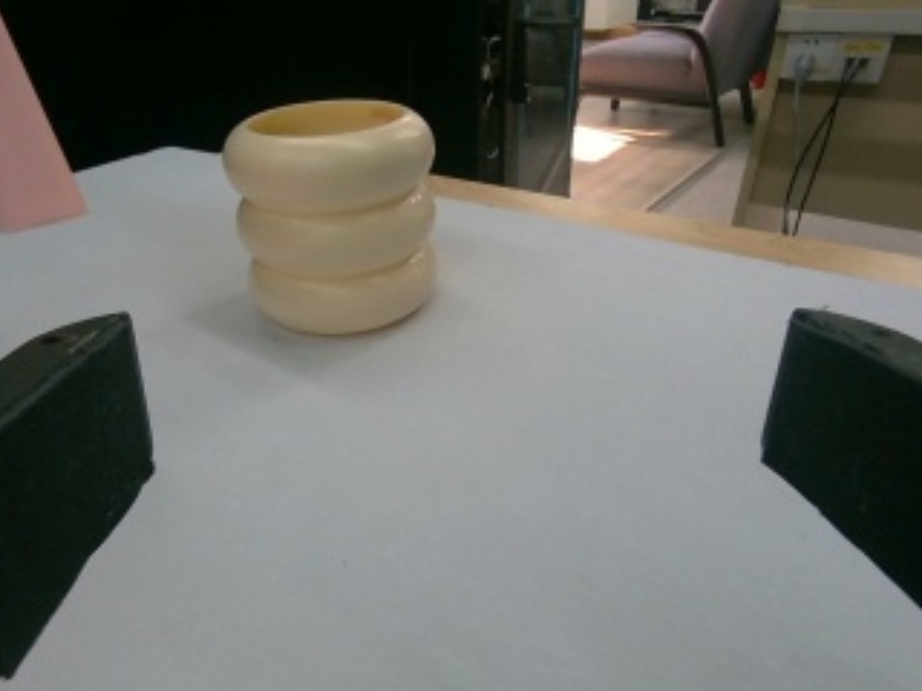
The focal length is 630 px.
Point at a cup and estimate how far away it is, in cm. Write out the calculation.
Pixel: (332, 217)
Edges: (237, 217), (433, 217)
Span in pixels = 433 - 237 = 196 px
Actual span: about 9.6 cm
Depth = focal length * actual span / span in pixels = 630 * 9.6 / 196 = 30.9 cm
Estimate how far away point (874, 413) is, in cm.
7.2
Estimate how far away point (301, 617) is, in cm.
18.5
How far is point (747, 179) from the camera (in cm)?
138.1
